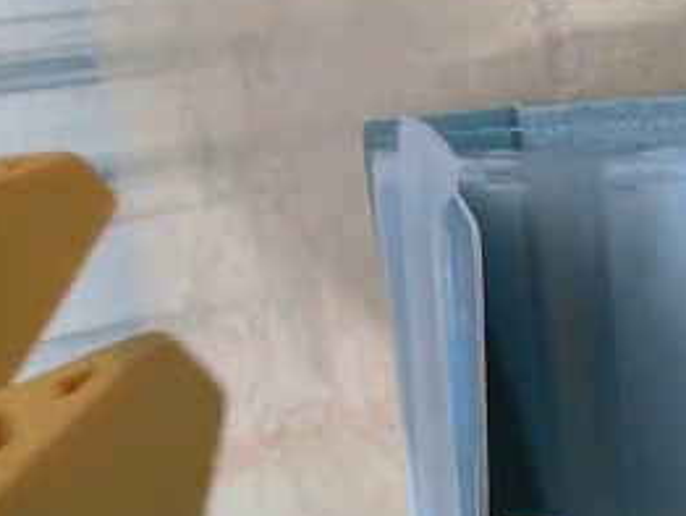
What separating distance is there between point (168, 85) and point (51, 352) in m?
0.387

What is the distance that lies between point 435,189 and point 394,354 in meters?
0.059

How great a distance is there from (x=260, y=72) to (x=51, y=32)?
0.469 m

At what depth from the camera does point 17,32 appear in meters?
0.676

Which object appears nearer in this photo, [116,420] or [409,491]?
[116,420]

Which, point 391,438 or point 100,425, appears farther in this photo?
point 391,438

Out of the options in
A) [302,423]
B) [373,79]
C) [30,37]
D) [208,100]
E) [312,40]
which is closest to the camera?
[373,79]

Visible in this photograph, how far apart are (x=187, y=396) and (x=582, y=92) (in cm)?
6.6

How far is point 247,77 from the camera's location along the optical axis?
267 mm

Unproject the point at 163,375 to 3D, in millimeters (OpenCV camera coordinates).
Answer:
(-23, 15, 139)

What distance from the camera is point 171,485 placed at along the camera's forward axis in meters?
0.136

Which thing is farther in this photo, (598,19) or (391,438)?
(391,438)

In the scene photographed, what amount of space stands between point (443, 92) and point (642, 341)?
0.059 meters

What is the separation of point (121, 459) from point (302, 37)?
0.110 m

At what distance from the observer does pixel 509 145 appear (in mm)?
128

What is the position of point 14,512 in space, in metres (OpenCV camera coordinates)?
(-0.035, 0.027, 0.119)

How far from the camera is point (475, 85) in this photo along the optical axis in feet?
0.457

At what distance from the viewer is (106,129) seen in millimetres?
698

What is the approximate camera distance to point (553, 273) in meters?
0.118

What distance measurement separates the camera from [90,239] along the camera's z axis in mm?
236

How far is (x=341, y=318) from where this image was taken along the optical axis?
22.7 centimetres

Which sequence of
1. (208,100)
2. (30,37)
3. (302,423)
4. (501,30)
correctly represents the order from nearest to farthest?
(501,30) < (302,423) < (208,100) < (30,37)

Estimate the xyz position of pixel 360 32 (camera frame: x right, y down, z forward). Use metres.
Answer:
(0.003, -0.039, 0.180)
